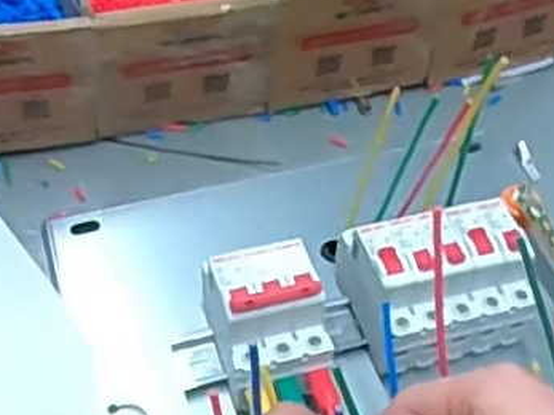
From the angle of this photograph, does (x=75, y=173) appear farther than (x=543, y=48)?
No

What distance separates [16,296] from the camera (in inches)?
21.98

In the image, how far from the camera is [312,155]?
26.95 inches

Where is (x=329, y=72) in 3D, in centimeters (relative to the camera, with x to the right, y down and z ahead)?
(3.9, -10.2, 68.7)

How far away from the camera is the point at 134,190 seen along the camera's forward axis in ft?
2.124

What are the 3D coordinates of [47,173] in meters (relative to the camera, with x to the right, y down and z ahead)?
(-0.165, -0.025, 0.653)

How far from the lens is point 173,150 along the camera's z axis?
0.677 m

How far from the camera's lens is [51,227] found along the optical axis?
23.73 inches

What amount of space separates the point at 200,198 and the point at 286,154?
0.273 feet

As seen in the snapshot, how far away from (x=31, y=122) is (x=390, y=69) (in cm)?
27.3

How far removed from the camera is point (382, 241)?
1.709ft

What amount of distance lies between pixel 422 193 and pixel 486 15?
0.617 ft

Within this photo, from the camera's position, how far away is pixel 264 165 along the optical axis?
0.677m

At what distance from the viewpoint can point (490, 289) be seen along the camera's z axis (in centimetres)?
52.7

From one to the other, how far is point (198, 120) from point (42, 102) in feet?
0.401

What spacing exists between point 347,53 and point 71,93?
0.203 m

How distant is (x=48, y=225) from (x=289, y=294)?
199 mm

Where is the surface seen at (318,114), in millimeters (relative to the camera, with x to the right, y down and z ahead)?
(32, -73, 712)

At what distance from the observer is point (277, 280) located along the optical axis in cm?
49.7
